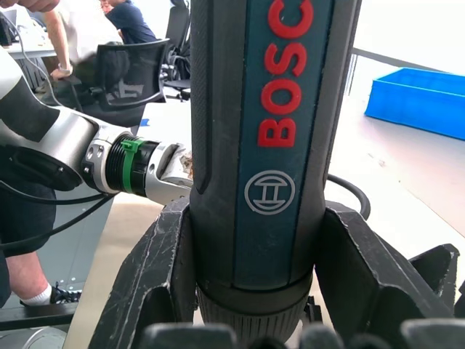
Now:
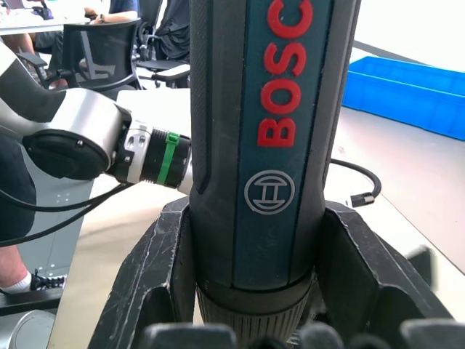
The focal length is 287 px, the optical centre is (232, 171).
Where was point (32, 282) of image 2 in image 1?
[52, 295]
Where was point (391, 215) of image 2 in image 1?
[450, 234]
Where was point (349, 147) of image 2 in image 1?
[391, 160]
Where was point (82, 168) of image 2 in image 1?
moved
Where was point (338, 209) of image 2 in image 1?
on the gripper
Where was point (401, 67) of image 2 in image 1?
[442, 79]
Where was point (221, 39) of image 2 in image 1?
on the gripper
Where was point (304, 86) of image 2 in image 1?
on the gripper
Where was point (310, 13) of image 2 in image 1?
on the gripper
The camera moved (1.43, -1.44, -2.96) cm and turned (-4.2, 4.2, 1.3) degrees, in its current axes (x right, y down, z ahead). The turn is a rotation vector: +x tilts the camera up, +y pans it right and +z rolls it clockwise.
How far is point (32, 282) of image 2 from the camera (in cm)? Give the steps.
Same point in image 1: (52, 295)
Lens distortion: small
With the camera's turn undone = (52, 295) rotated by (4.2, -4.2, -1.3) degrees = (30, 280)
Disparity in x = 30 - 32 = -2 px, too small to triangulate
Depth by eye ≈ 102.3 cm
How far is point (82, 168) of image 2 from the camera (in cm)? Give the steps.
Same point in image 1: it moved, so can't triangulate
Depth by eye ≈ 24.5 cm
